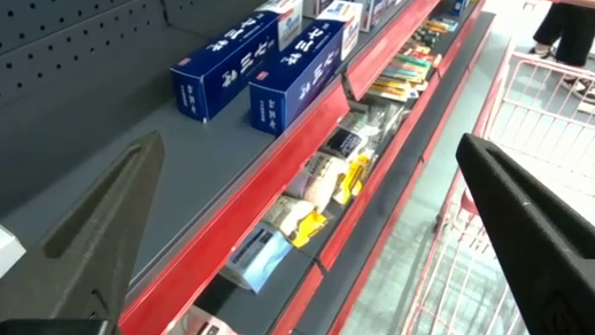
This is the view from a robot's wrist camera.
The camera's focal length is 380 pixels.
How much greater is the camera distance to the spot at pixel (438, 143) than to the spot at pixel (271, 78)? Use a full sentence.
Taking the spot at pixel (271, 78) as the reference, the spot at pixel (438, 143) is farther away by 1370 mm.
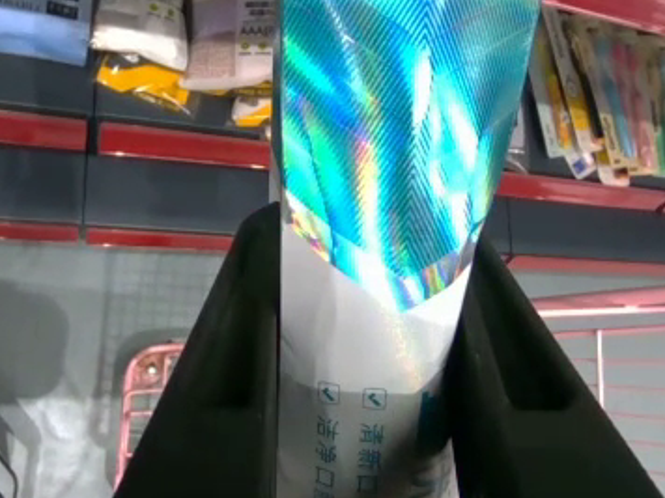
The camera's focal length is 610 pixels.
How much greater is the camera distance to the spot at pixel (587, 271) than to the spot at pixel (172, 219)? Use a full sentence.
Taking the spot at pixel (172, 219) as the reference, the spot at pixel (587, 271) is farther away by 366 mm.
